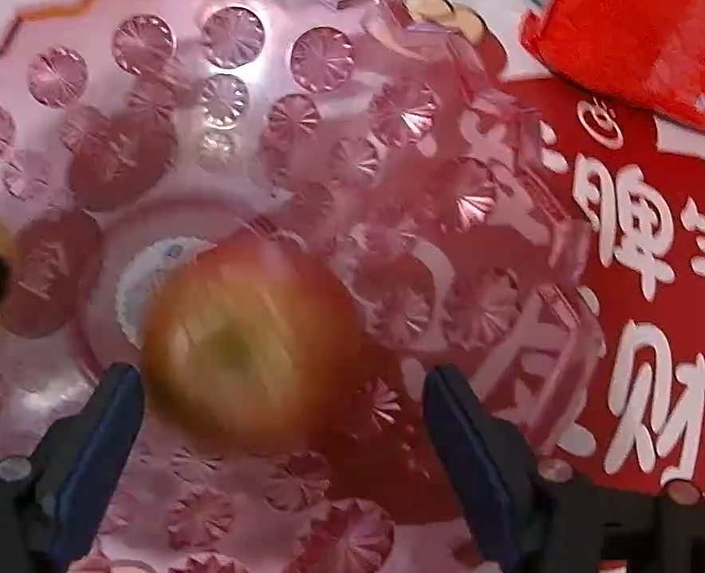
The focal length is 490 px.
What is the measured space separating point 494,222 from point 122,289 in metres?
0.150

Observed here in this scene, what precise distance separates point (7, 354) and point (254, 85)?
166mm

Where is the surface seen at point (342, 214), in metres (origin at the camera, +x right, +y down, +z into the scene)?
(-0.004, -0.031, 0.207)

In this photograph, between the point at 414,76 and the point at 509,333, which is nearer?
the point at 509,333

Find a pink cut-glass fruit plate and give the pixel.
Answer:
[90,76]

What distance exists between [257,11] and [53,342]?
17.3 cm

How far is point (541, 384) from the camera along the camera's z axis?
0.423 feet

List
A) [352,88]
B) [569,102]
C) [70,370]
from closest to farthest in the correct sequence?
[70,370]
[352,88]
[569,102]

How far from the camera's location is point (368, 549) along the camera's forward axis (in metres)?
0.166

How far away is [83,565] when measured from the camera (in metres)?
0.146

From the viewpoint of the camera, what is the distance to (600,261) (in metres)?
0.225

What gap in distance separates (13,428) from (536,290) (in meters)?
0.205

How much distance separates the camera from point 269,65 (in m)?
0.202

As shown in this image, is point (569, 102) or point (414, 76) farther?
point (569, 102)

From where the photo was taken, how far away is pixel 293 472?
6.82 inches

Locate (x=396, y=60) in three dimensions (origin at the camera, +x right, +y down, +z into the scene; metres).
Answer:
(0.020, -0.092, 0.185)

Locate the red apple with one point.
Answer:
(254, 343)

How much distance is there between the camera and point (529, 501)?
7.3cm

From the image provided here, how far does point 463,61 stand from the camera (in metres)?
0.172
